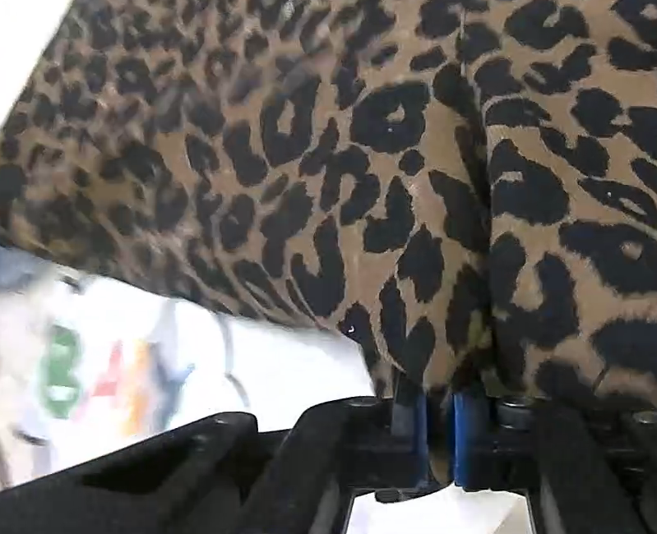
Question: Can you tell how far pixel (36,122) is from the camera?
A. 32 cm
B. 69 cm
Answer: A.

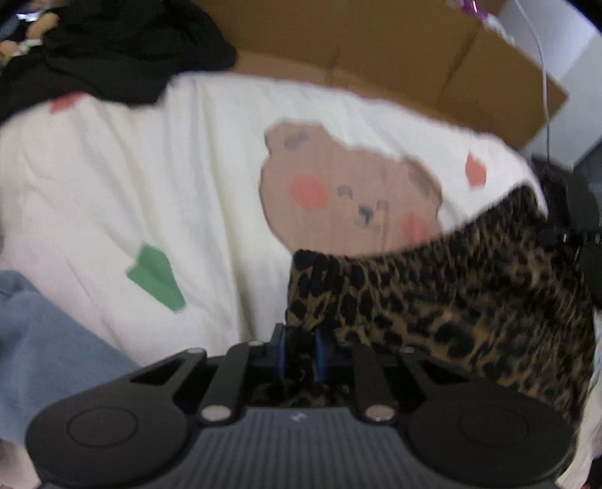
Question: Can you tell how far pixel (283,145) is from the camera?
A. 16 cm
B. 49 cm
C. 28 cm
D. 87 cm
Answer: C.

